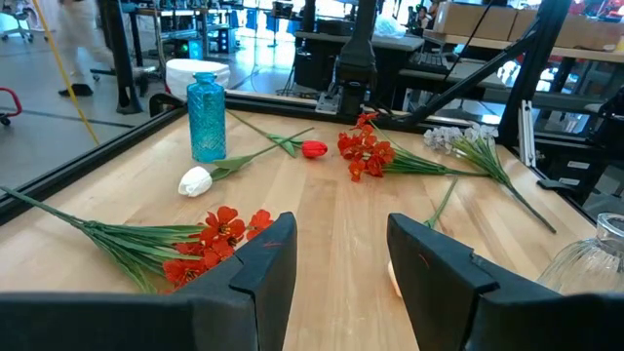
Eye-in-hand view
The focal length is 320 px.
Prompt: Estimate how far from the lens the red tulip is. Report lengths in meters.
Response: 0.559 meters

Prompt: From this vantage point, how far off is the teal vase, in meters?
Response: 0.468 meters

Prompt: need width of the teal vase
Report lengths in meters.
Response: 0.053 meters

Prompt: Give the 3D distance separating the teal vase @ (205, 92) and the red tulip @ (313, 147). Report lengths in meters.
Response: 0.199 meters

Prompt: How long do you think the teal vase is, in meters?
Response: 0.138 meters

